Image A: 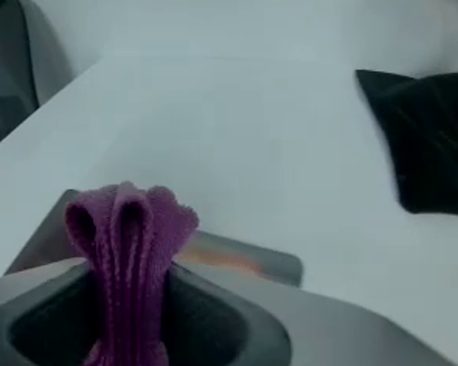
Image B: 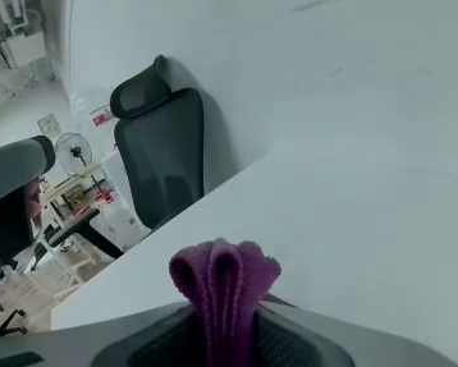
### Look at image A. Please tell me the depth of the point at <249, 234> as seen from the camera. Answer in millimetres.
Close to 202 millimeters.

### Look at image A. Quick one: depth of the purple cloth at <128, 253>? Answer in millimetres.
It's roughly 84 millimeters from the lens.

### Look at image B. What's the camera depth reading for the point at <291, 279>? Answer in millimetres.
181 millimeters from the camera.

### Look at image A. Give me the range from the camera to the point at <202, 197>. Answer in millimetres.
Roughly 222 millimeters from the viewpoint.

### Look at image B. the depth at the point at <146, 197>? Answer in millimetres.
821 millimeters or so.

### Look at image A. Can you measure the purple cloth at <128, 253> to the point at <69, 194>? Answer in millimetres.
Around 184 millimeters, point to point.

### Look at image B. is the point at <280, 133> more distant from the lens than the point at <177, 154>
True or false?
False.

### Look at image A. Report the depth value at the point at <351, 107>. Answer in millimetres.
Estimated at 299 millimeters.

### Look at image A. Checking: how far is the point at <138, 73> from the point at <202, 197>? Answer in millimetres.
292 millimeters

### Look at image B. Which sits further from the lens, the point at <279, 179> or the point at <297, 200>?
The point at <279, 179>, it's more distant.

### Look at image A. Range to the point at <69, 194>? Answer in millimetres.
The point at <69, 194> sits about 213 millimeters away.

